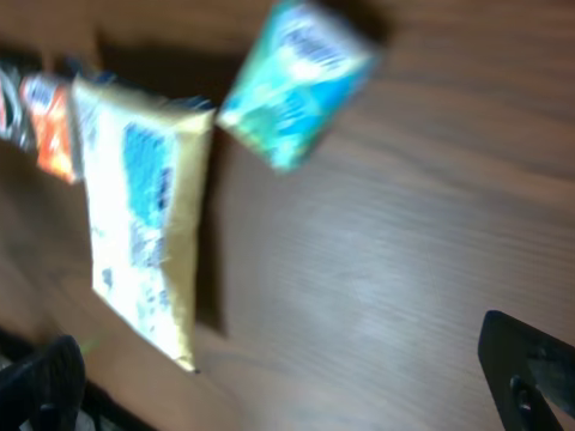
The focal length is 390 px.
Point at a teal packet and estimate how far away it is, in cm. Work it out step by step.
Pixel: (310, 64)
Edges: (253, 51), (333, 113)
Size in the image = √((333 − 253)² + (113 − 51)²) = 101 px
Actual size ≈ 4.9 cm
Depth = focal length × actual size ÷ size in the image = 390 × 4.9 ÷ 101 = 18.9 cm
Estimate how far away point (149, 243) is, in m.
0.249
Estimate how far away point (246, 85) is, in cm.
19.1
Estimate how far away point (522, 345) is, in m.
0.077
